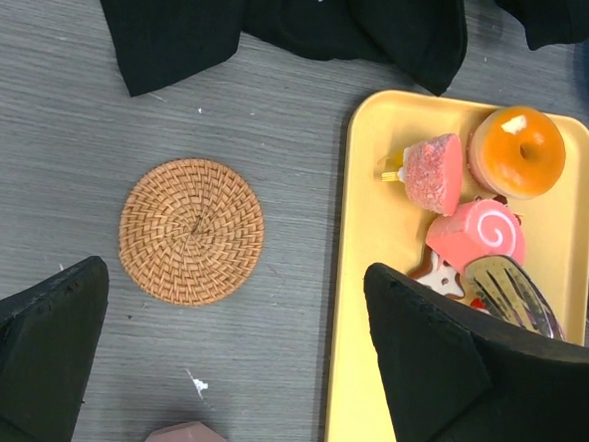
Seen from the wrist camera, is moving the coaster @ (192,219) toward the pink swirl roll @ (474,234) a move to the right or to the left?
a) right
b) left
a)
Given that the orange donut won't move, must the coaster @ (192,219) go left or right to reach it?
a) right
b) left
a)
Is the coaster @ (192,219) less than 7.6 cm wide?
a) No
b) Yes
a)
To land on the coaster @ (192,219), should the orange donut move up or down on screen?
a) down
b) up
a)
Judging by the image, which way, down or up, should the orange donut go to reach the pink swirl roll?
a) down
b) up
a)
